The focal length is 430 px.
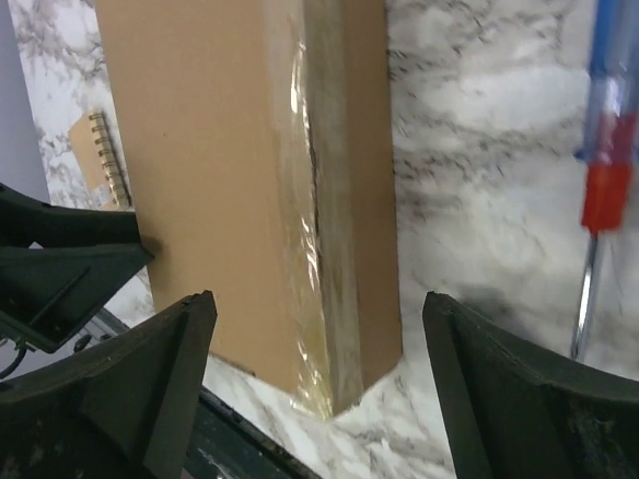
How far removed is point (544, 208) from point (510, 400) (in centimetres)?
12.6

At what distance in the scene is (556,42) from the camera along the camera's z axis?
16.1 cm

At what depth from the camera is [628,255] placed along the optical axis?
160mm

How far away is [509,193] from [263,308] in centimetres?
13.4

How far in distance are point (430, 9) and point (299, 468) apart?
35.9 cm

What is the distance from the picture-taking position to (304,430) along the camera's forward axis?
34.0cm

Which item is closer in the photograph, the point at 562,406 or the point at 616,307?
the point at 562,406

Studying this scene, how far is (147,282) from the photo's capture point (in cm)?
48.4

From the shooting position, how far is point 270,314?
0.737ft

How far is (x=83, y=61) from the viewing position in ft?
1.496

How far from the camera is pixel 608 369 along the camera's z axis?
17.4 cm

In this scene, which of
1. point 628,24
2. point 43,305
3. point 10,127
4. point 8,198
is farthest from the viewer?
point 10,127

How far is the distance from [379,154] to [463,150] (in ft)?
0.133

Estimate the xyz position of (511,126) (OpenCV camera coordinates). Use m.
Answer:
(0.082, -0.048, 0.179)

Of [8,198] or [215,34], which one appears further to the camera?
[8,198]

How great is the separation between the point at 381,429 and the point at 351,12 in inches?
9.60

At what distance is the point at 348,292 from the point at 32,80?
59.3cm

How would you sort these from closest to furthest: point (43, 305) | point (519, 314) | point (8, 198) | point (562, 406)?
point (562, 406)
point (519, 314)
point (43, 305)
point (8, 198)

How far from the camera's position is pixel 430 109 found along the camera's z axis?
20.3cm

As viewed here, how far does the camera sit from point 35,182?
67.9 cm

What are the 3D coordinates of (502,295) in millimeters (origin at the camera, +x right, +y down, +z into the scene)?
(87, 27, 200)

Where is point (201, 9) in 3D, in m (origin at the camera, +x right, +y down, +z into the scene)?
(-0.056, -0.109, 0.206)

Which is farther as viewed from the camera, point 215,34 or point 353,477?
point 353,477
